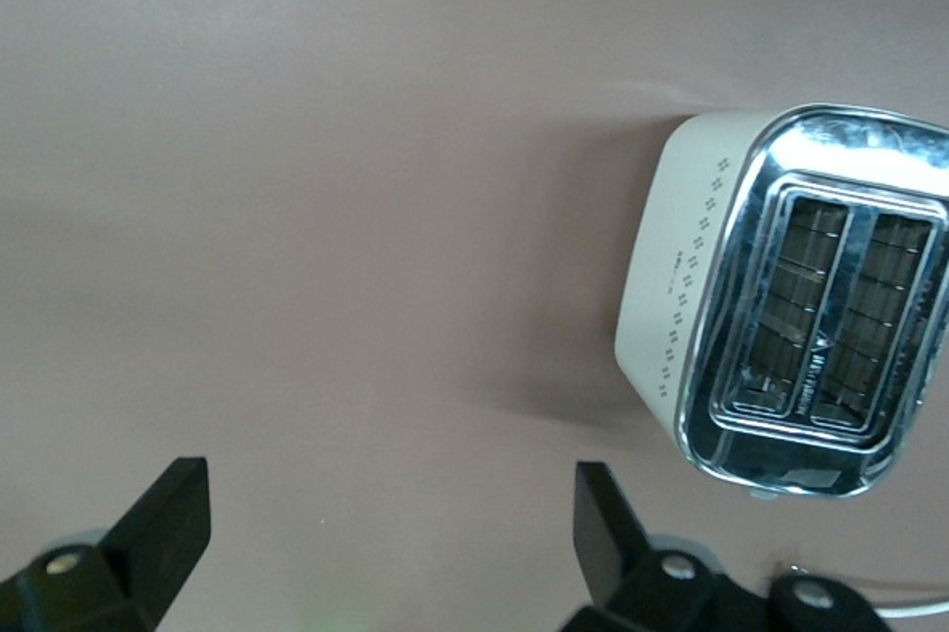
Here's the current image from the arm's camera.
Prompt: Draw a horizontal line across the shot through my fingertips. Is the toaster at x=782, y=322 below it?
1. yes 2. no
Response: 2

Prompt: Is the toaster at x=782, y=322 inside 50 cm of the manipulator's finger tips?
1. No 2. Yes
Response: 2

